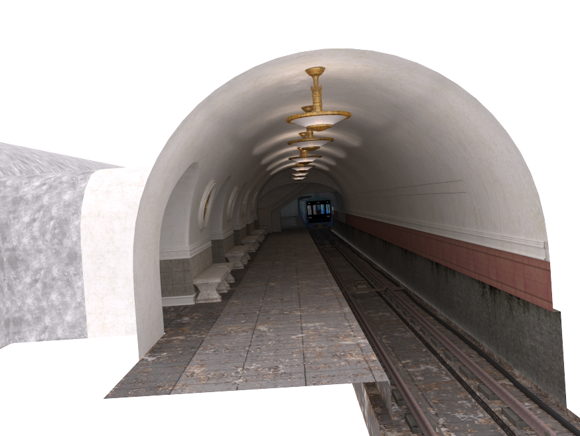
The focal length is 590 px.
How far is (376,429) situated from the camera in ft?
22.0

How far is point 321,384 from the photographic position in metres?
6.46

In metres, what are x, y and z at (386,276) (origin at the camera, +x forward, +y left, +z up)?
(21.38, -3.49, -2.10)

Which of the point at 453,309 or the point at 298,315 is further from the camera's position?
the point at 453,309

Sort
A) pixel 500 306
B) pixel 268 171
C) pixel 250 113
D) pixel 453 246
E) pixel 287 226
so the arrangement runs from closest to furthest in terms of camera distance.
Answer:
1. pixel 500 306
2. pixel 250 113
3. pixel 453 246
4. pixel 268 171
5. pixel 287 226

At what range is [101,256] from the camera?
378 inches

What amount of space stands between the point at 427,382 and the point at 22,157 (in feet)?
31.3

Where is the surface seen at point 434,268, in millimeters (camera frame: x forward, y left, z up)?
(14956, -3639, -1279)

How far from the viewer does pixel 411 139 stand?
12454mm

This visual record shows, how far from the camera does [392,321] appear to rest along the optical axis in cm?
1470

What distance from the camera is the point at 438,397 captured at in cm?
909

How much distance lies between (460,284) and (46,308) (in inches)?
324

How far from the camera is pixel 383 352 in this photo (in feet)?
34.8

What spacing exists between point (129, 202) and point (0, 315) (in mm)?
2714

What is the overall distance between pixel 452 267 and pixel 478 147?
4.25 metres

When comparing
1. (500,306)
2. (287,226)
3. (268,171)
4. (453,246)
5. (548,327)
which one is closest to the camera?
(548,327)

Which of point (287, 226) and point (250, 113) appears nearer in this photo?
point (250, 113)

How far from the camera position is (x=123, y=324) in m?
9.63

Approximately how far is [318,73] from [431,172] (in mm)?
4946

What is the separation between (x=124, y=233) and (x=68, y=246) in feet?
3.11

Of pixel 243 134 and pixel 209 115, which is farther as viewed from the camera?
pixel 243 134

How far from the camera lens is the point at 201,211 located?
13.3 metres

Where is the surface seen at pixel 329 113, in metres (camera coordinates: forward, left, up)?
(8.58, -0.57, 1.51)
